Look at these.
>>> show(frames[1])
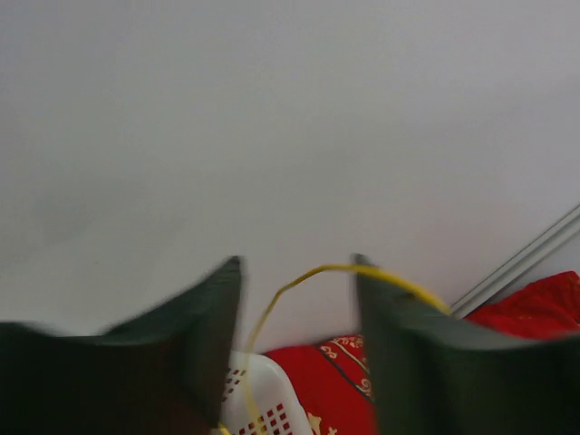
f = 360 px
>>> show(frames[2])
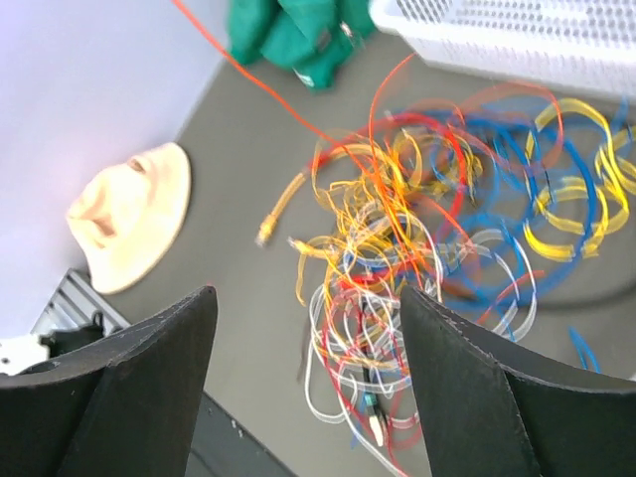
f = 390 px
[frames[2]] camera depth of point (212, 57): 30.5 inches
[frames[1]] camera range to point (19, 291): 9.1 inches
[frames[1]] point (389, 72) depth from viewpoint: 9.3 inches
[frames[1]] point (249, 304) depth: 14.2 inches
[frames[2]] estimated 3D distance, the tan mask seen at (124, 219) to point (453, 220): 20.6 inches
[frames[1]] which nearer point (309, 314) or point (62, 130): Point (62, 130)
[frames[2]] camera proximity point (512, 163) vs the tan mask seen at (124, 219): Point (512, 163)
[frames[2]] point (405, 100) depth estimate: 20.3 inches
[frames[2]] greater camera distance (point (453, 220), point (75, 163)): Point (75, 163)
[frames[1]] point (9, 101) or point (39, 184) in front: Point (9, 101)
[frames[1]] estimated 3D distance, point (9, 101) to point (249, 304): 10.3 inches
